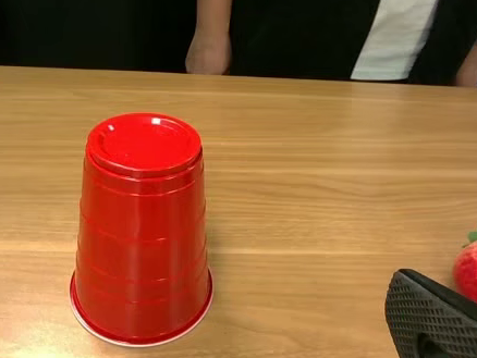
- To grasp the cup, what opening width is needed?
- Maybe 70 mm.
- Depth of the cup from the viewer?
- The depth is 235 mm.
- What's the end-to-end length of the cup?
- My estimate is 136 mm.
